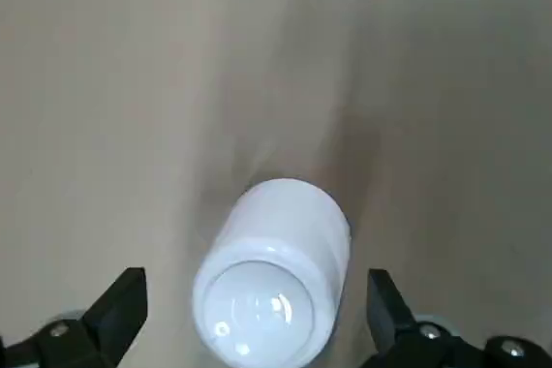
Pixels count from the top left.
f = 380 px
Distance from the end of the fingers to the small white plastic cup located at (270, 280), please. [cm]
1.8 cm
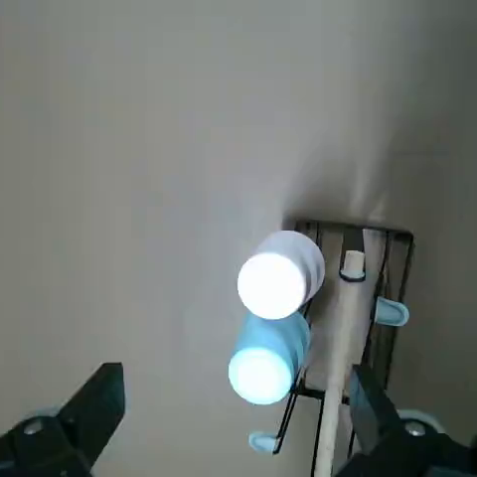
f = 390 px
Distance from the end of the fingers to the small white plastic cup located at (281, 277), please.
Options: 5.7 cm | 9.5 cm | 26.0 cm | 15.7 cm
15.7 cm
